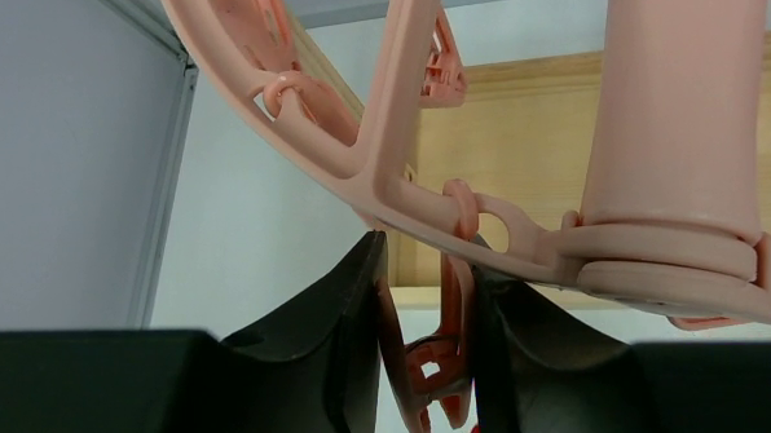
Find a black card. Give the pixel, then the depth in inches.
This photo doesn't show any black card.

How far would the fingers have to move in a straight line to touch the clip at (434,374)? Give it in inches. Reply in plain English.
The gap is 1.6 in.

